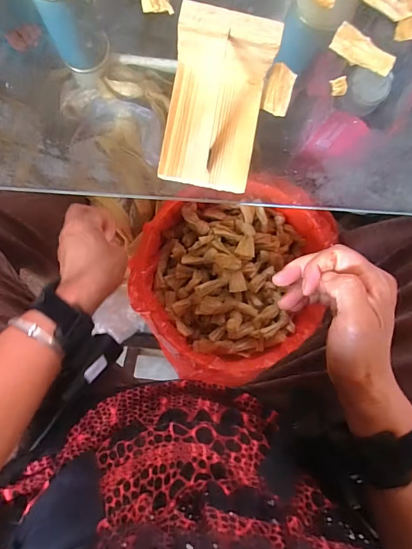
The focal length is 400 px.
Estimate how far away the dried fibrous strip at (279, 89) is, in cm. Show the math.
Endpoints: (285, 64), (271, 114)
Real size ≈ 4.5 cm
Apparent size = √((285 - 271)² + (114 - 64)²) = 52 px
Distance from the camera = focal length × real size / apparent size = 400 × 4.5 / 52 = 34.6 cm
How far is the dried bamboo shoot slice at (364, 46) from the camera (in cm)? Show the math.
Endpoints: (334, 33), (389, 73)
Real size ≈ 5.9 cm
Apparent size = √((389 - 334)² + (73 - 33)²) = 68 px
Distance from the camera = focal length × real size / apparent size = 400 × 5.9 / 68 = 34.7 cm
